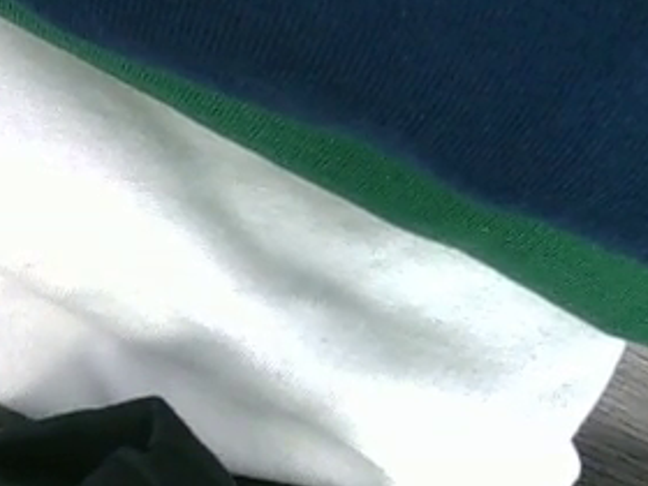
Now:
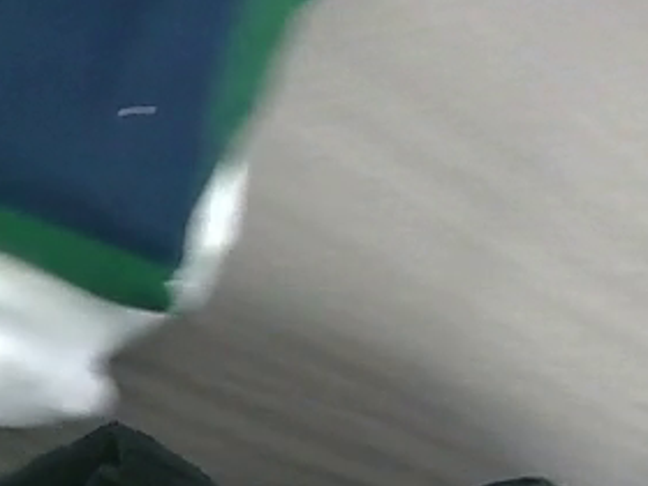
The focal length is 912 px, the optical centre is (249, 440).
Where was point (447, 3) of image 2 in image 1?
out of view
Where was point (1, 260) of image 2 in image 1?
[445, 254]
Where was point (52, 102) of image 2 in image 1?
out of view
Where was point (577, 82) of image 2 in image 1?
out of view
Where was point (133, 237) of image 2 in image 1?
out of view
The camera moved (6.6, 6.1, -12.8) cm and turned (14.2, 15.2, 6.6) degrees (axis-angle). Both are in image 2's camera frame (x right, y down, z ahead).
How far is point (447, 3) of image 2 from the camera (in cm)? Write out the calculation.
Match in image 1: out of view, so can't triangulate
Estimated depth ≈ 35.4 cm
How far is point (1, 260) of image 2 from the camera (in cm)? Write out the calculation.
Match in image 1: (445, 254)
Lens distortion: small
Without the rotation = (445, 254) rotated by (-14.2, -15.2, -6.6) degrees = (189, 478)
Parallax in y = 478 − 260 = 218 px
Pixels from centre = 478 − 440 = 38 px
Depth = (focal length × move down − pixels from centre × move ahead) / parallax = (912 × 6.1 − 38 × (-12.8)) / 218 = (5563.2 − (-486.4)) / 218 = 6049.6 / 218 = 27.8 cm
